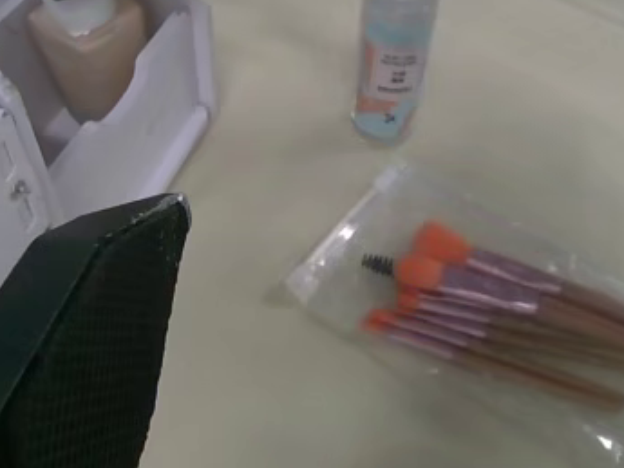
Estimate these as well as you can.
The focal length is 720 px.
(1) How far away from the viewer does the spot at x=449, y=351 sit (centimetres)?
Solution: 27.4 centimetres
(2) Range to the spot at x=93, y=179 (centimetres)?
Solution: 25.8 centimetres
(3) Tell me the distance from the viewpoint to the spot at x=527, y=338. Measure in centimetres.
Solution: 27.6 centimetres
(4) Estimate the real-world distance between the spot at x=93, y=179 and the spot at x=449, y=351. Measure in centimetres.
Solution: 14.5 centimetres
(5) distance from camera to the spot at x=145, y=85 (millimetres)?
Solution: 272 millimetres
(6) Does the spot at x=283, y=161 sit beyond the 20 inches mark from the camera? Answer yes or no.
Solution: no
